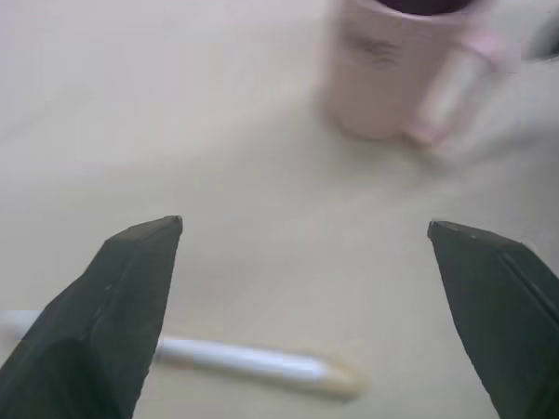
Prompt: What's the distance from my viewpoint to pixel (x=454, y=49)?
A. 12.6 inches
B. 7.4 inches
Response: B.

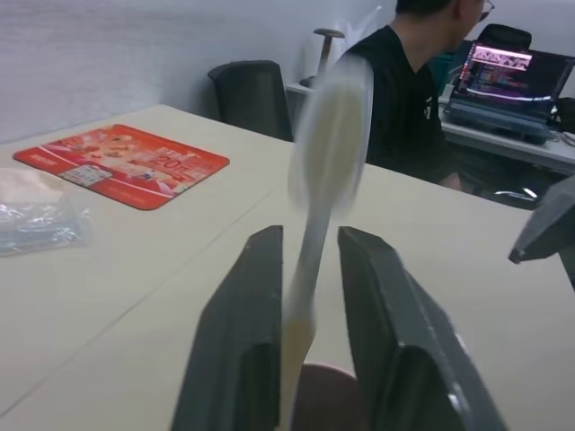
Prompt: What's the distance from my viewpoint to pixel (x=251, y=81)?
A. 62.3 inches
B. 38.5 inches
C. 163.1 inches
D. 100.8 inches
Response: B.

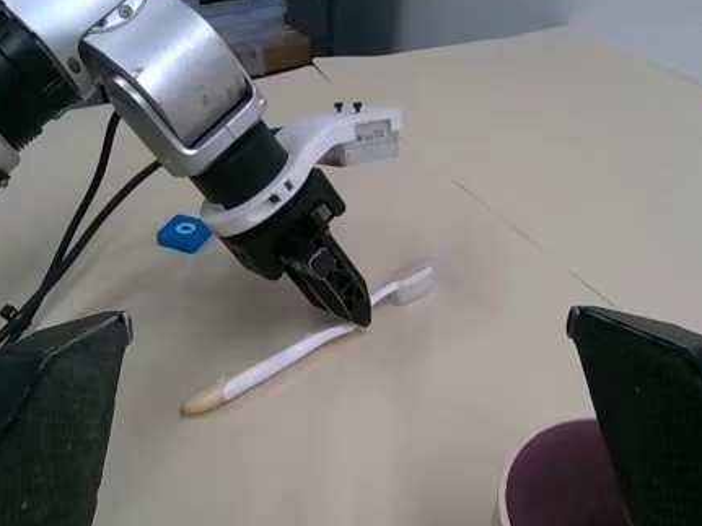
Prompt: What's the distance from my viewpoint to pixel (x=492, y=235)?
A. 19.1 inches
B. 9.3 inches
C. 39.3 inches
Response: A.

